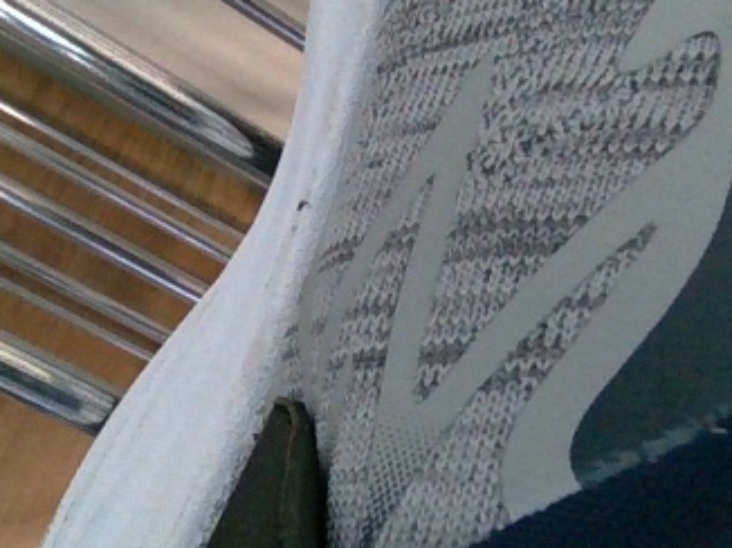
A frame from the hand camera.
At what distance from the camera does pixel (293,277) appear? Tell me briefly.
Looks like 125 mm.
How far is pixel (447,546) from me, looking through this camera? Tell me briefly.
Maybe 68 mm.
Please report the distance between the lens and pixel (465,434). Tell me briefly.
Around 72 mm.
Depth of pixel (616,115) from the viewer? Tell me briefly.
Approximately 86 mm.
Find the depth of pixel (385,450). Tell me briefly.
75 mm.
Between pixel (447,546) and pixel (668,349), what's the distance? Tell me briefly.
Somewhere around 22 mm.
